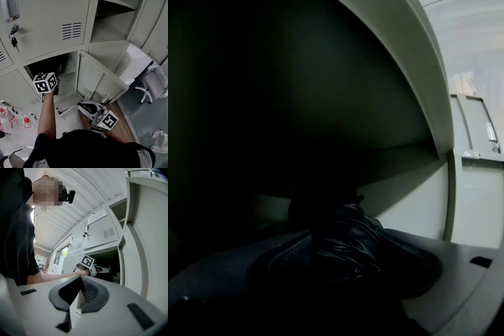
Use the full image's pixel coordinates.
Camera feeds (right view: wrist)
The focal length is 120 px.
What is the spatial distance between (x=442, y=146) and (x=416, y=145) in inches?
2.28

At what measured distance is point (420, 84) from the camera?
0.206 feet

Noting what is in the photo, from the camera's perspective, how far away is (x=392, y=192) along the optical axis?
187 millimetres

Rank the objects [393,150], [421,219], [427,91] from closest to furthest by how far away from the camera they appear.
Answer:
1. [427,91]
2. [421,219]
3. [393,150]

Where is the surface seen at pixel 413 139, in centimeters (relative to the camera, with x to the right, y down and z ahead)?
(12.5, -4.9, 16.6)

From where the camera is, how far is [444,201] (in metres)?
0.116

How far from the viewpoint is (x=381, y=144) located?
0.211m

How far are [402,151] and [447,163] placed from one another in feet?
0.264

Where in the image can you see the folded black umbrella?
(345, 243)

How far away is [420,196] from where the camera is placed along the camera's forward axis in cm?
14.7

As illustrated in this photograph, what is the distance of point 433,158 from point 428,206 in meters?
0.072

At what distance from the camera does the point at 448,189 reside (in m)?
0.117

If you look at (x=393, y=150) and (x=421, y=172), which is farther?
(x=393, y=150)

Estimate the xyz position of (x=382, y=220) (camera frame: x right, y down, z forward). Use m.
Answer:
(0.081, 0.091, 0.183)

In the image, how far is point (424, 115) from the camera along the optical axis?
0.086 meters

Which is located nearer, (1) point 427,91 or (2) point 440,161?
(1) point 427,91

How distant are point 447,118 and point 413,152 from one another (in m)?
0.100

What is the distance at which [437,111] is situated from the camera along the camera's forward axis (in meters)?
0.079
